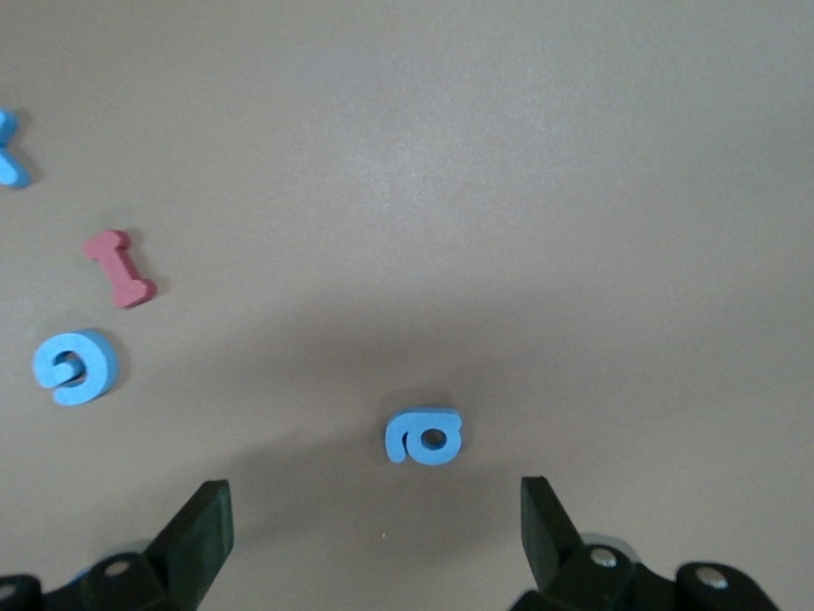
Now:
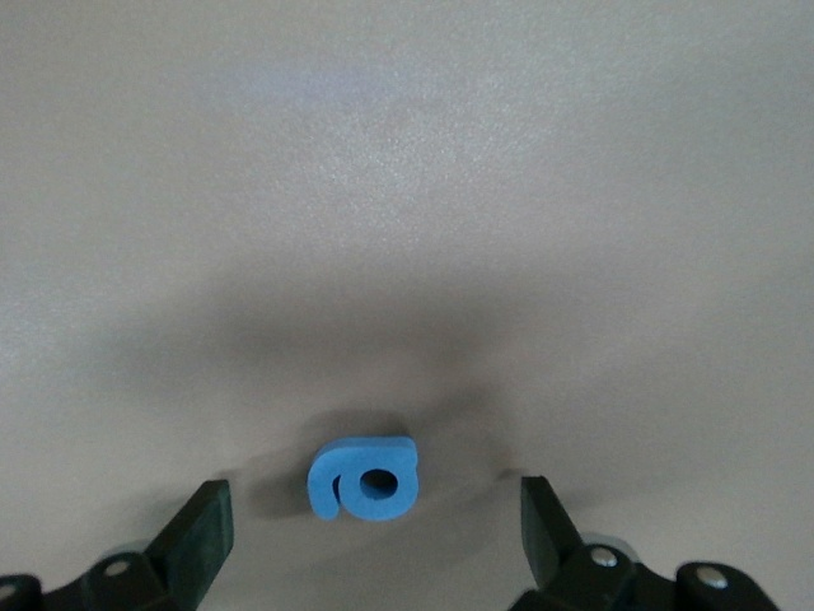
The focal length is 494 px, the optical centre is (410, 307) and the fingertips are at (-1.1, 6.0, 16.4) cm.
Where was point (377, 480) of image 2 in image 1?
[433, 436]
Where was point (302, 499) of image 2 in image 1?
[381, 448]
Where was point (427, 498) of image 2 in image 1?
[468, 450]
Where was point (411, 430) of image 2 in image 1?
[457, 403]
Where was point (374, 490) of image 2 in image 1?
[431, 443]
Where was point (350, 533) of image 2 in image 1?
[412, 474]
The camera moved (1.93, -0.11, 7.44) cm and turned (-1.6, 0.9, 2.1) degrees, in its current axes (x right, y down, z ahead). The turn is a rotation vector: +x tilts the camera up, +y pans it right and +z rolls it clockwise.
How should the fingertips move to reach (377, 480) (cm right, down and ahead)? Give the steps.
Match in image 1: (433, 436)
Lens distortion: small
Corrected for the turn = (433, 436) rotated by (1.6, -0.9, -2.1) degrees = (430, 421)
Parallax in y = 421 - 480 = -59 px
Pixels from centre = 421 - 307 = 114 px
Depth = (focal length · move down - pixels from centre · move ahead) / parallax = (494 · (-0.11) - 114 · 7.44) / (-59) = (-54.34 - 848.16) / (-59) = -902.5 / (-59) = 15.3 cm
Right of the camera = (x - centre x) · depth / focal length = (377 - 410) · 15.3 / 494 = -1.0 cm
Down from the camera = (y - centre y) · depth / focal length = (480 - 307) · 15.3 / 494 = 5.4 cm
Offset = (right, down, depth) - fingertips = (-1.0, 5.4, 15.3) - (-1.1, 6.0, 16.4) = (0.1, -0.6, -1.1) cm
If I closed now, would that point be between the fingertips? yes
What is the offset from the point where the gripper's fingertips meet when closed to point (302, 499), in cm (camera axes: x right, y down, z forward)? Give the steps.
Match in image 1: (381, 448)
Lens distortion: small
Corrected for the turn = (381, 448) rotated by (1.6, -0.9, -2.1) degrees = (378, 434)
Parallax in x = 378 - 302 = 76 px
Pixels from centre = 378 - 410 = -32 px
Depth = (focal length · move right - pixels from centre · move ahead) / parallax = (494 · 1.93 - (-32) · 7.44) / 76 = (953.42 - (-238.08)) / 76 = 1191.5 / 76 = 15.7 cm
Right of the camera = (x - centre x) · depth / focal length = (302 - 410) · 15.7 / 494 = -3.4 cm
Down from the camera = (y - centre y) · depth / focal length = (499 - 307) · 15.7 / 494 = 6.1 cm
Offset = (right, down, depth) - fingertips = (-3.4, 6.1, 15.7) - (-1.1, 6.0, 16.4) = (-2.3, 0.1, -0.7) cm
If I closed now, would that point be between the fingertips? maybe
